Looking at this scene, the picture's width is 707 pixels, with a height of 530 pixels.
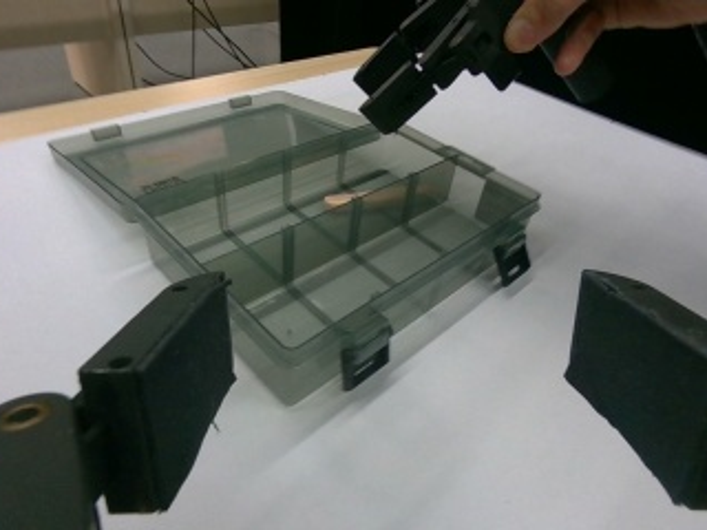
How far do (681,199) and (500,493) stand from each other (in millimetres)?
340

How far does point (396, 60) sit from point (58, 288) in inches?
9.32

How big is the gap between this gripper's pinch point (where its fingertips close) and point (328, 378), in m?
0.113

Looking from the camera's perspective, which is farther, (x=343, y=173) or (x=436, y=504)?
(x=343, y=173)

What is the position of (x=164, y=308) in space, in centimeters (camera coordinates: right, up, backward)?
(-3.2, -0.7, -8.2)

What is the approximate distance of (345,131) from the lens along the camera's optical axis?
33.2cm

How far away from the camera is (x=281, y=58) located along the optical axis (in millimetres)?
1353

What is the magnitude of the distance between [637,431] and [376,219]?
22.4 centimetres

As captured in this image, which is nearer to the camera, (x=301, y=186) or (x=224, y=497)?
(x=224, y=497)

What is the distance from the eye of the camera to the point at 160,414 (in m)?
0.069

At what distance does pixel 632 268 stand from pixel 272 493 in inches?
10.80

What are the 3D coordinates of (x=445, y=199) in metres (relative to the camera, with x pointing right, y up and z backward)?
(0.066, 0.047, -0.341)

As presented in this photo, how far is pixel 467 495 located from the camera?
0.189 m

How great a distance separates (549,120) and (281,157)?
0.332 metres

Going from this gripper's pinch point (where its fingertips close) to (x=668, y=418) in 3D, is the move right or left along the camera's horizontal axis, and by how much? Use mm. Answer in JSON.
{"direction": "right", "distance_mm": 37}

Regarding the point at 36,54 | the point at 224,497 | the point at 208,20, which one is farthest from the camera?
the point at 36,54

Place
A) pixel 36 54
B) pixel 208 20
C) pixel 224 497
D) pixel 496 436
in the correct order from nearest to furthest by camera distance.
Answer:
pixel 224 497 → pixel 496 436 → pixel 208 20 → pixel 36 54

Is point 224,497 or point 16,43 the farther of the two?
point 16,43

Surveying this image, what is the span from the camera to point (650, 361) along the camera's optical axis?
3.03 inches

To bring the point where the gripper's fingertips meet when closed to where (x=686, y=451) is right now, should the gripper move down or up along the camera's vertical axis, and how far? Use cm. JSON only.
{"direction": "down", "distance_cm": 2.1}

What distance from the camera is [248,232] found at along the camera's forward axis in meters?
0.299

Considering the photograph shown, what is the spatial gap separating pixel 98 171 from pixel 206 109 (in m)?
0.125

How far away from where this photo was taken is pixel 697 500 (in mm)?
70

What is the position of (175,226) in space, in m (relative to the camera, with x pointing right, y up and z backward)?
(-0.100, 0.022, -0.273)

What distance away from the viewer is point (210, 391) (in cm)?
8.9

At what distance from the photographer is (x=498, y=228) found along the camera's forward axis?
26.4 centimetres

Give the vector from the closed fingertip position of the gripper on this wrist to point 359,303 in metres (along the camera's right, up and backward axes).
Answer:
(-0.009, -0.014, -0.149)
